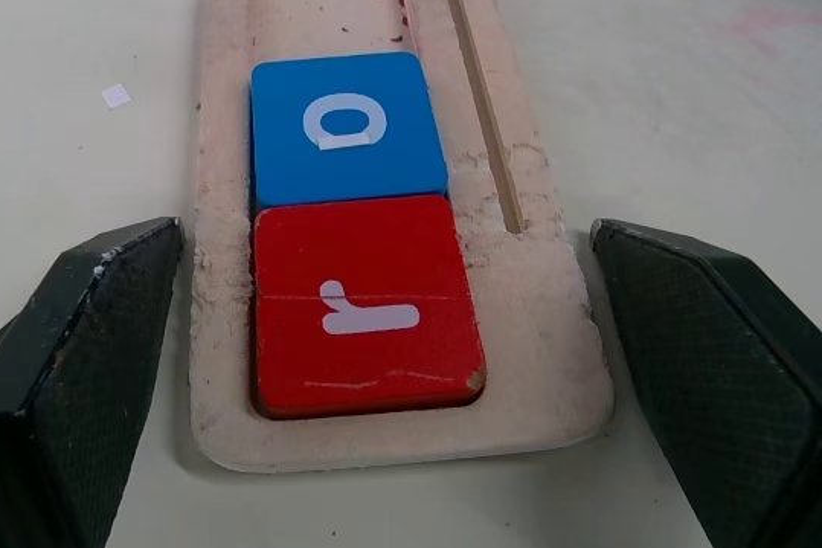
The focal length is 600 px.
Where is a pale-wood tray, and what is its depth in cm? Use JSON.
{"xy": [348, 9], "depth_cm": 12.8}
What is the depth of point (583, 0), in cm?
13.4
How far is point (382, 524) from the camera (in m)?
0.08
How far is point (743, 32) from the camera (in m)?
0.13
